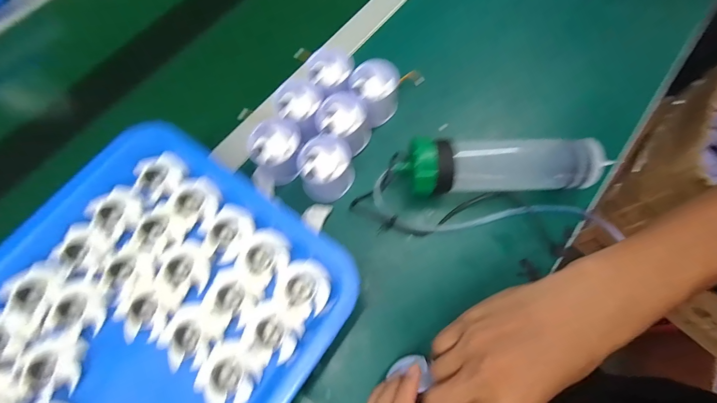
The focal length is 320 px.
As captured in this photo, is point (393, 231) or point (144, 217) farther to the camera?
point (393, 231)

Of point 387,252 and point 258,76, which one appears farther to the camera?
point 258,76

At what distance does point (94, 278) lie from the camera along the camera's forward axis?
0.274 metres

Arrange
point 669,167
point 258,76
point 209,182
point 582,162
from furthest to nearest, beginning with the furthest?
point 258,76 → point 669,167 → point 582,162 → point 209,182

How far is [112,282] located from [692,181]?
0.619m

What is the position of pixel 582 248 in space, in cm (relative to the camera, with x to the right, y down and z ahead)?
(42.1, 8.9, 60.9)

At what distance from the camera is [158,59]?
1.805 ft

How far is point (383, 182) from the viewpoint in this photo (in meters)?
0.351

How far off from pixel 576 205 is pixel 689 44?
0.951ft

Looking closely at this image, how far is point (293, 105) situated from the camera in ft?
1.211

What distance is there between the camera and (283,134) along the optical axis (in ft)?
1.183

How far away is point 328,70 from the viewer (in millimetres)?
385

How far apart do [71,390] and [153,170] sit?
7.29 inches

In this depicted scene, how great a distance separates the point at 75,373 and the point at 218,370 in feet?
0.381

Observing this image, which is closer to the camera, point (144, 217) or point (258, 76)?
point (144, 217)

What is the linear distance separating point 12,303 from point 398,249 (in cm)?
33.8

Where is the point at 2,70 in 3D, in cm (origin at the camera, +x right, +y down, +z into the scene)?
(-65.8, -24.2, 59.9)

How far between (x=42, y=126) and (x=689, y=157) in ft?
2.660

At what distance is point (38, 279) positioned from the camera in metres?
0.270

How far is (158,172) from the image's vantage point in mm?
303

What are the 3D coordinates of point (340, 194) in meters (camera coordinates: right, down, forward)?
(-0.020, -0.008, 0.372)

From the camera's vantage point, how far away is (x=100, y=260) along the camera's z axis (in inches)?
11.24

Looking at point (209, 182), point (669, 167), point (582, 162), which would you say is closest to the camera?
point (209, 182)
